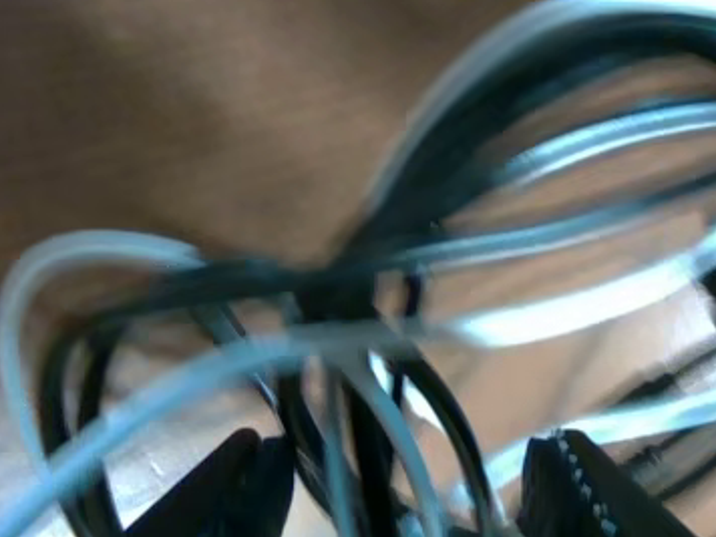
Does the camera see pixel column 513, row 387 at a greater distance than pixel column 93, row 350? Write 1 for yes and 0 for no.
1

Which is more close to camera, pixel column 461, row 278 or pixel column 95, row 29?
pixel column 95, row 29

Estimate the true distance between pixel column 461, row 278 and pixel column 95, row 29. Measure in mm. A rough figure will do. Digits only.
134

